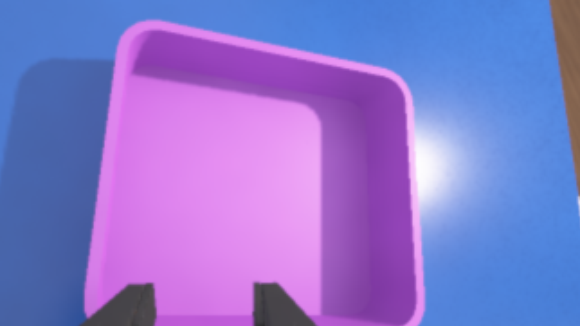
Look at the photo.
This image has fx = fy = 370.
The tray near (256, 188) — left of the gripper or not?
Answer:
No
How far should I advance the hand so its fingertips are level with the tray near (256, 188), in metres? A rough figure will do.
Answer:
0.08 m
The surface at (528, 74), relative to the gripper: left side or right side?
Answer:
Right
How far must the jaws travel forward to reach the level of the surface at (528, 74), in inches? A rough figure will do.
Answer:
7 in
